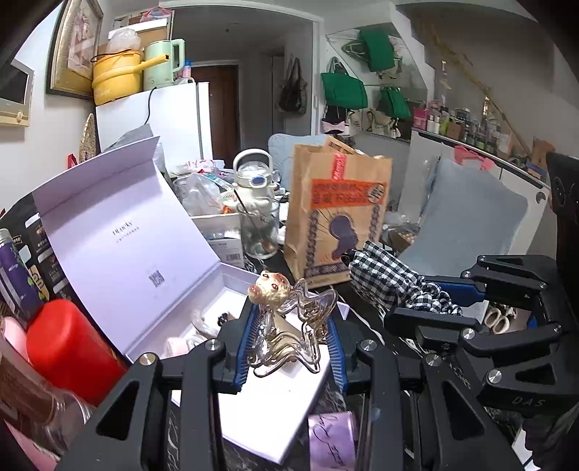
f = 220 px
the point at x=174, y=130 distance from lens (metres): 0.75
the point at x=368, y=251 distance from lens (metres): 0.13
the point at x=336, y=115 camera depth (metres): 1.71
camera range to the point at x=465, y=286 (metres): 0.10
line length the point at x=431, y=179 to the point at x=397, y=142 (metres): 0.77
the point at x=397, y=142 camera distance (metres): 1.86
